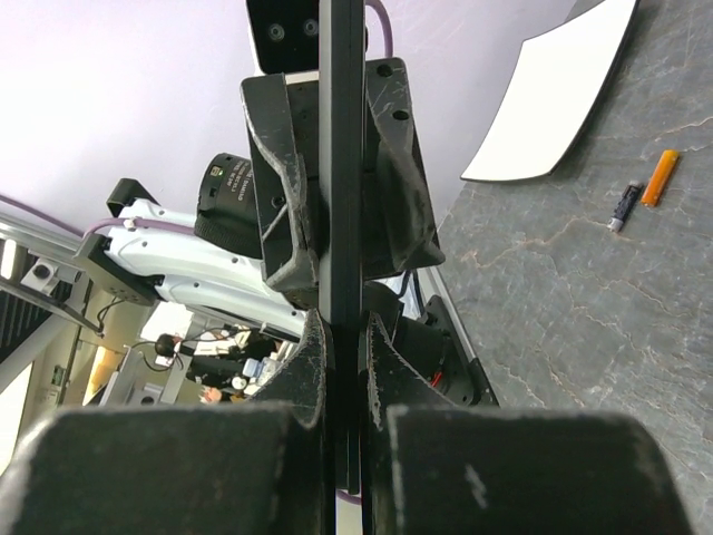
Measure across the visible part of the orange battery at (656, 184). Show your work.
Actual size ≈ 4.4 cm
Opposite edges: (647, 205), (672, 151)
Size in pixels = √((672 − 647)² + (205 − 151)²) = 60 px
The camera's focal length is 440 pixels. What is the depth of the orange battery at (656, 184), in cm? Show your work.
Distance = focal length × actual size ÷ size in pixels = 440 × 4.4 ÷ 60 = 32.3 cm
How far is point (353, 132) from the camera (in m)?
0.115
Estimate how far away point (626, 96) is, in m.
0.404
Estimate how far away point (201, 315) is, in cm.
81.4
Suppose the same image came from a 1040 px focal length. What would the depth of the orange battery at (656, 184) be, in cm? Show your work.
Distance = focal length × actual size ÷ size in pixels = 1040 × 4.4 ÷ 60 = 76.3 cm
